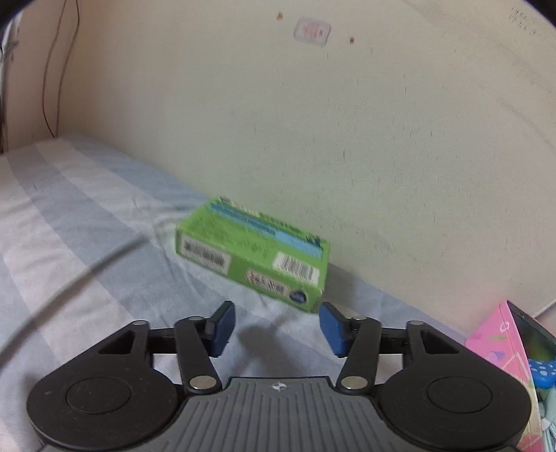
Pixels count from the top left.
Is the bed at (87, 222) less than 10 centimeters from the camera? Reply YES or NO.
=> NO.
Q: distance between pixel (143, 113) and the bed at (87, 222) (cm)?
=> ~19.9 centimeters.
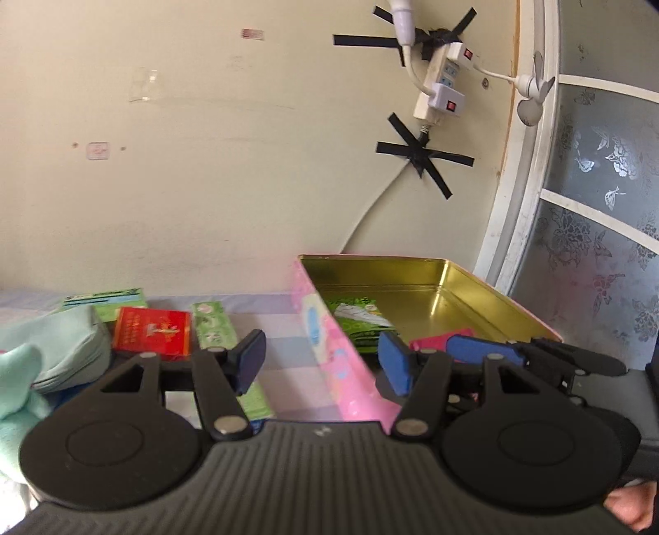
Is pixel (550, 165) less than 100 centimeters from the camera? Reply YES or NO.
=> YES.
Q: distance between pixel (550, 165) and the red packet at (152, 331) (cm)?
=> ~76.2 centimeters.
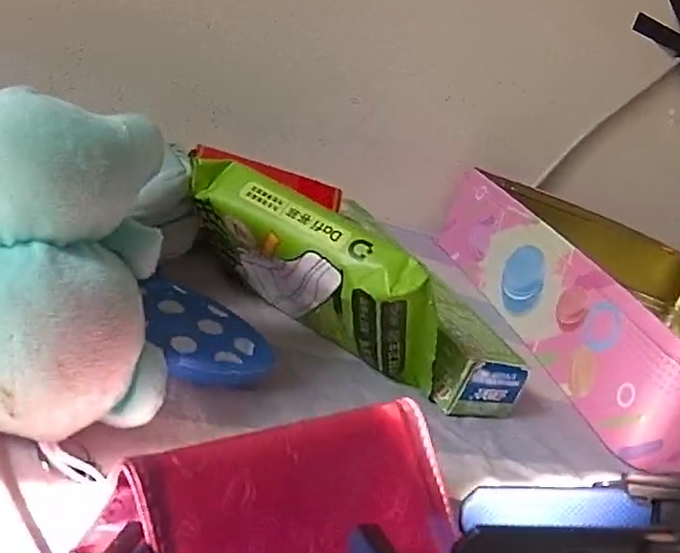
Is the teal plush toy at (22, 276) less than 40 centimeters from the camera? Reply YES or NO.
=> YES.
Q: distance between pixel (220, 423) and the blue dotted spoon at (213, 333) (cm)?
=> ~3.8 centimeters.
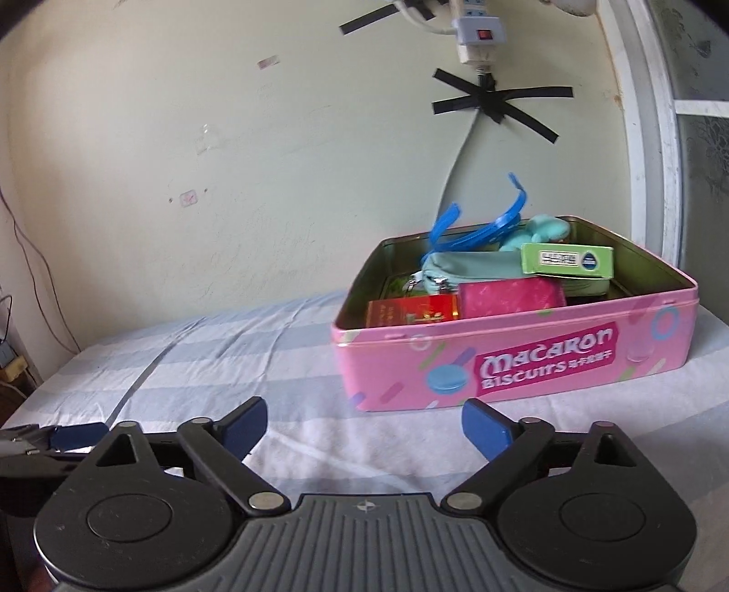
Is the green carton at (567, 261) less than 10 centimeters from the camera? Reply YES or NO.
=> NO.
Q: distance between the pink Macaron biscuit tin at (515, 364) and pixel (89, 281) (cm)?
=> ~82.2 centimeters.
